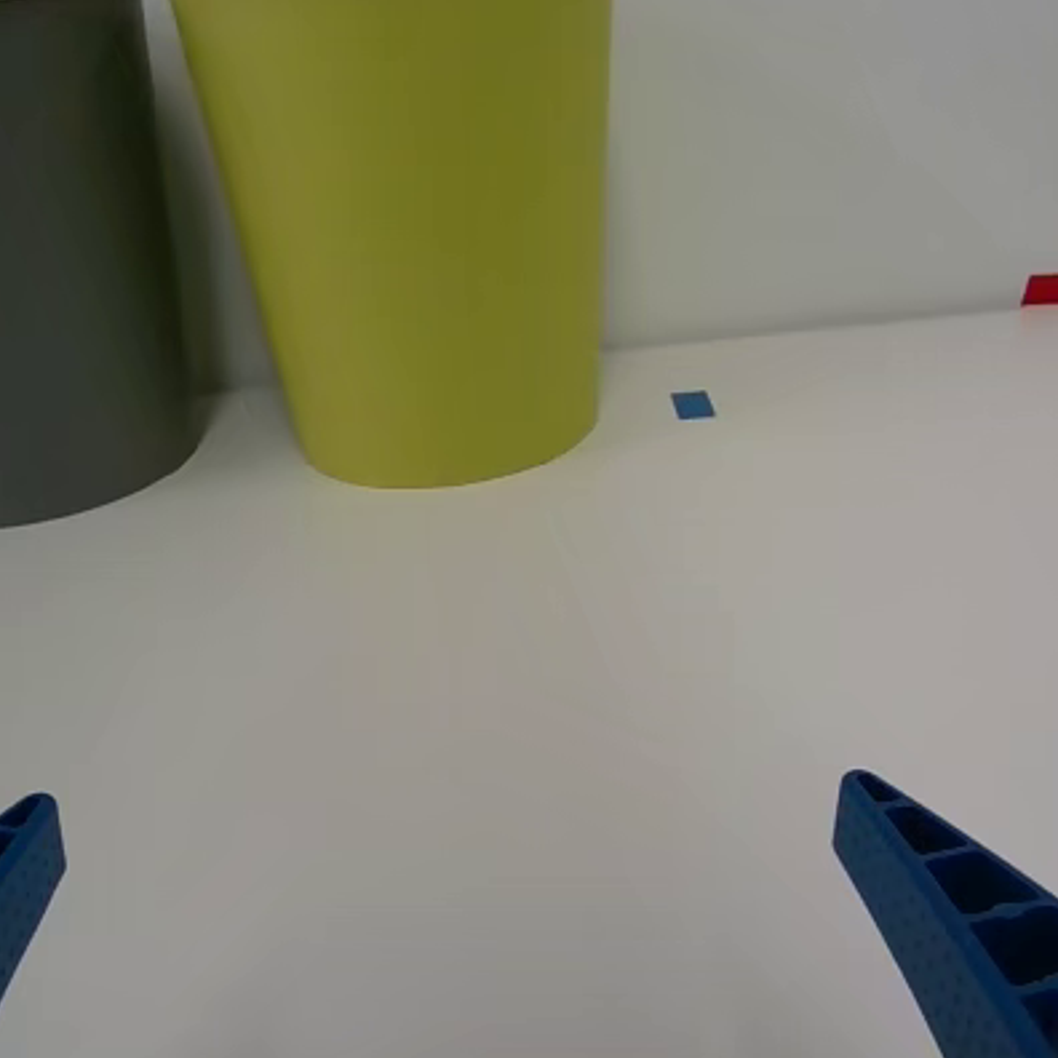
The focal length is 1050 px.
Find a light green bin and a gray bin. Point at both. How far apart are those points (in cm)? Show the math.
Light green bin: pixel (412, 204), depth ~ 42.5 cm
Gray bin: pixel (1, 268), depth ~ 45.0 cm
Difference in the image plane ~ 18.0 cm
Depth difference = 45.0 - 42.5 = 2.5 cm
Straight-line distance = sqrt(difference in the image plane**2 + depth difference**2) = sqrt(18.0**2 + 2.5**2) = 18.2 cm
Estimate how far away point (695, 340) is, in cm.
64.9
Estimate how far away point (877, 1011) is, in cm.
22.4
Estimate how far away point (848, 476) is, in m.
0.454
